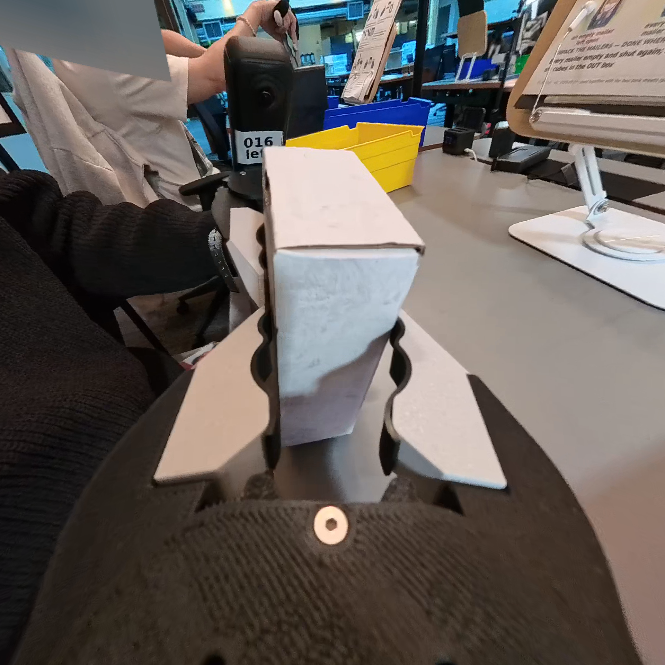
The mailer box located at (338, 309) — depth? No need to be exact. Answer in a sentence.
That's 11 cm.
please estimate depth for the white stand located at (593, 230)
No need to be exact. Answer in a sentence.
I'd say 37 cm.
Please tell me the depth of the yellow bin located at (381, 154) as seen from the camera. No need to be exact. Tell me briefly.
Looks like 52 cm.
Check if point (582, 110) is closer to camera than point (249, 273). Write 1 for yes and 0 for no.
0
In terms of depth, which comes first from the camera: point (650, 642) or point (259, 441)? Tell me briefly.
Closer: point (259, 441)
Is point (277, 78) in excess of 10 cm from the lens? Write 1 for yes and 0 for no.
1
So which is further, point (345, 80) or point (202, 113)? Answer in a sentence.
It's point (345, 80).
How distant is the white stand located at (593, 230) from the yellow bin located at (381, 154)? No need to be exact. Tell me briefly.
Straight line: 35 cm.
